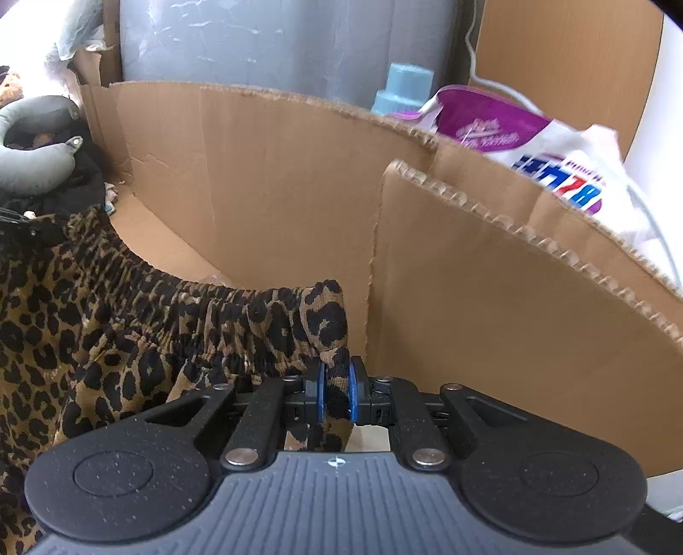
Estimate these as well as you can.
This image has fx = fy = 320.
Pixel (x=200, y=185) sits 0.276 metres from the camera.
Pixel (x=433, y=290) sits 0.158 metres from the camera.
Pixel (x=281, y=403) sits 0.082 metres from the camera.
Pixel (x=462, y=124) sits 0.176 metres from the camera.
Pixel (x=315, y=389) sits 0.096 metres from the camera.
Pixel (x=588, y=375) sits 0.126 metres from the camera.
